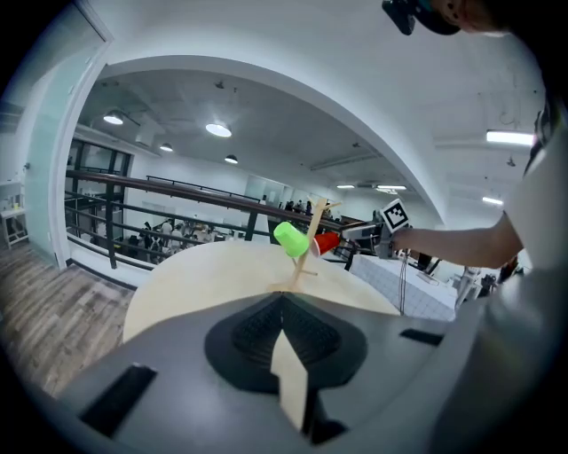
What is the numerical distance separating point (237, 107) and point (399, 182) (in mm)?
6391

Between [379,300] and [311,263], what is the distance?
0.414 m

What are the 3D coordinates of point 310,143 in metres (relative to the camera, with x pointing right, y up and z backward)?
(0.960, 2.946, -4.200)

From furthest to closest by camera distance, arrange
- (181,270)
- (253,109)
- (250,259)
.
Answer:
(253,109)
(250,259)
(181,270)

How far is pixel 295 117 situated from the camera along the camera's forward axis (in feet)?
9.748

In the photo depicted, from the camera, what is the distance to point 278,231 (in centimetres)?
32.9

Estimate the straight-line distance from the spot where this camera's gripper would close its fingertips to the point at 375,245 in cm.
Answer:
33.9

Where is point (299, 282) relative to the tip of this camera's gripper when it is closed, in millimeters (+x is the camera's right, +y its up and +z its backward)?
(63, -184, -433)

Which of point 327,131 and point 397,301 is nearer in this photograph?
point 397,301

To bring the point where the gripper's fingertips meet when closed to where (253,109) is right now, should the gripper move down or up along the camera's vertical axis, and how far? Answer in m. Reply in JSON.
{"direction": "up", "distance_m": 3.218}

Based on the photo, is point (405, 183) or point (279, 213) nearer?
point (279, 213)

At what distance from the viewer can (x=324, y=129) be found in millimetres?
3213

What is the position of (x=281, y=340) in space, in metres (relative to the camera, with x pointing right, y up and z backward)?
(-0.002, -0.269, -0.258)

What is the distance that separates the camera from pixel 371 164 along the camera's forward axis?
4044 millimetres

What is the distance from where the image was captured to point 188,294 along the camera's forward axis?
0.998 feet

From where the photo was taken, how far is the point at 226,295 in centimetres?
35.7

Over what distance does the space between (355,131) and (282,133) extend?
344.3cm

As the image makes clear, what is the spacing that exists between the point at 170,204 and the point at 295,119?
613.4 cm

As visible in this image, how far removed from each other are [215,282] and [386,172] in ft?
19.735

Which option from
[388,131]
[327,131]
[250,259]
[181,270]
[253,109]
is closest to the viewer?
[181,270]

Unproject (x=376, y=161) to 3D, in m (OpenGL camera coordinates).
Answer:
(3.176, 2.208, -3.719)

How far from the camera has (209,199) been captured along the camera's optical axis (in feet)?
2.986

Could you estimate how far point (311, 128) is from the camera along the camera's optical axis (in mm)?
3299

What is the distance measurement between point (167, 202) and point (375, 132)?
24.374 feet

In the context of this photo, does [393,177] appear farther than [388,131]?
Yes

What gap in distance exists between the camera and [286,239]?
323 mm

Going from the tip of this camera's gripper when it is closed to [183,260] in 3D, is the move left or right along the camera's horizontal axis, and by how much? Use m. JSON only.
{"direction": "left", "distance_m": 0.391}
